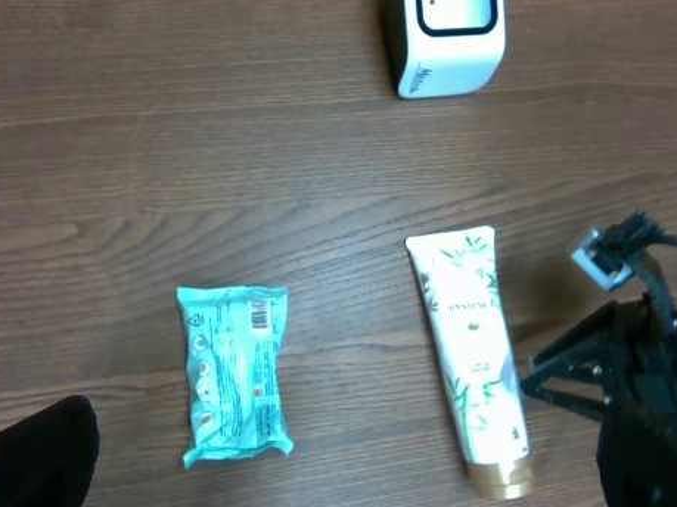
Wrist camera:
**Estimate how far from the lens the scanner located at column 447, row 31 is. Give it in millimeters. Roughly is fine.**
391 mm

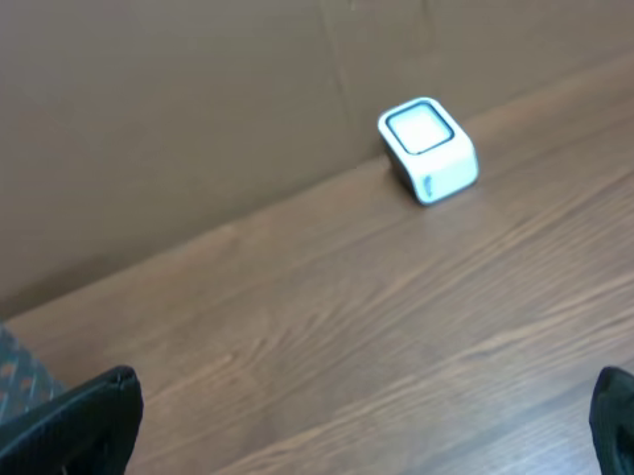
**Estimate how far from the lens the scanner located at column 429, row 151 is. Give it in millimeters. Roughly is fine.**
534 mm

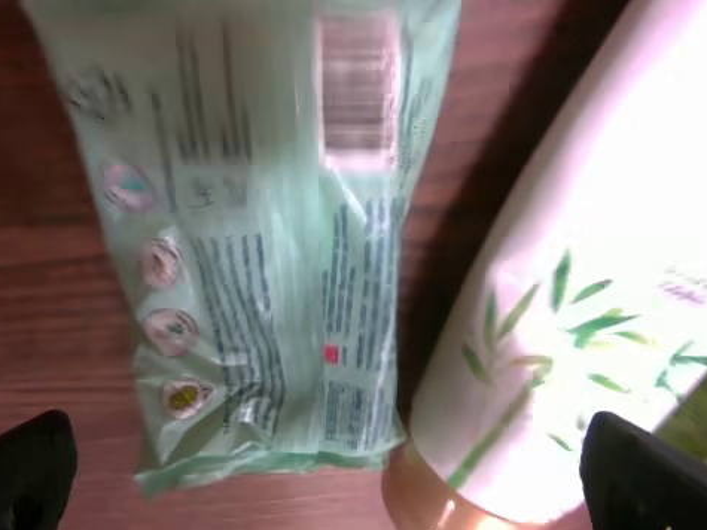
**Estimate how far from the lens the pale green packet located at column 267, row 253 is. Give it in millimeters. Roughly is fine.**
101 mm

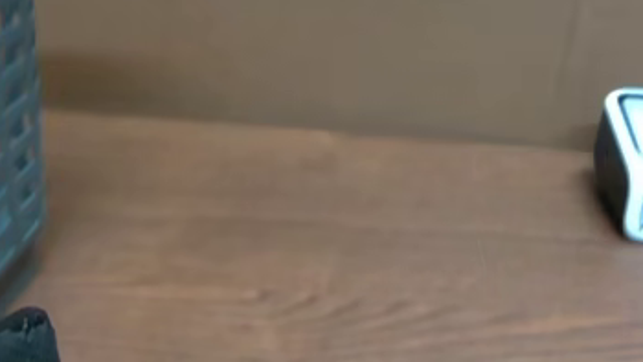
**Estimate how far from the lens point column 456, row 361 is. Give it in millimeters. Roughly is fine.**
374 mm

